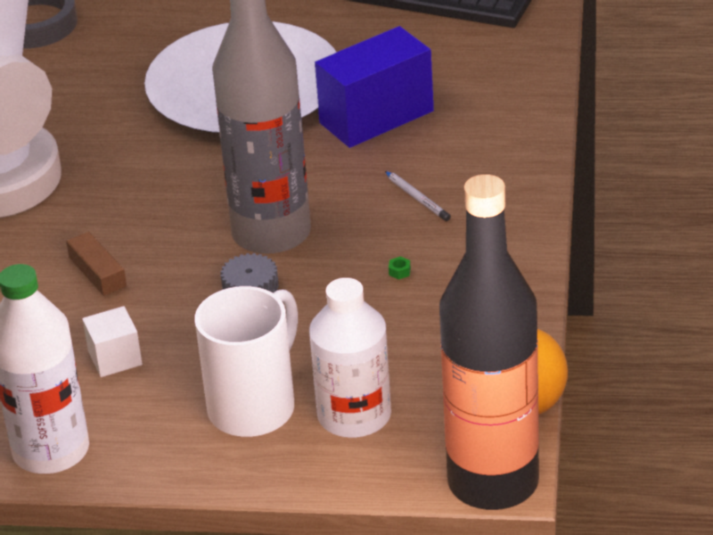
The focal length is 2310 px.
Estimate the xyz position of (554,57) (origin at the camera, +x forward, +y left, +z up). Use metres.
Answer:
(2.388, -0.205, 0.217)

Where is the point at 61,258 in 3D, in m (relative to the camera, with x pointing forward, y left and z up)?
(2.175, 0.278, 0.009)

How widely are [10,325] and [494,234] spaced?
40.9 cm

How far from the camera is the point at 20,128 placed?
7.194ft

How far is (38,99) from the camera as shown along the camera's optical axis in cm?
219.1

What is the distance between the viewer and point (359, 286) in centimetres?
190.1

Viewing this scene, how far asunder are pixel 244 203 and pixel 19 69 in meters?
0.248

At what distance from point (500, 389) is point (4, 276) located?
1.339 feet

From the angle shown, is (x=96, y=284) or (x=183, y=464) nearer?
(x=183, y=464)

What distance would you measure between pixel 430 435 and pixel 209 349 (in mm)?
202

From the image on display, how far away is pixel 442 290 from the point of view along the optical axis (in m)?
2.105

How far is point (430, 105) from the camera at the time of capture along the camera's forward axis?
2319 mm

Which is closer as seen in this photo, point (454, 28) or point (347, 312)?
point (347, 312)

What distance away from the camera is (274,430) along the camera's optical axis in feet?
6.469

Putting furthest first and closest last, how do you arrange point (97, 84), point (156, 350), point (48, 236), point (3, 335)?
point (97, 84)
point (48, 236)
point (156, 350)
point (3, 335)

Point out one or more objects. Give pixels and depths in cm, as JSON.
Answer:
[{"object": "block", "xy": [112, 341], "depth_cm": 202.1}, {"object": "nut", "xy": [399, 267], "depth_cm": 213.3}]

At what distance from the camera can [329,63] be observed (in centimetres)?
226.9

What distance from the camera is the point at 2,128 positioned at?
7.143 ft
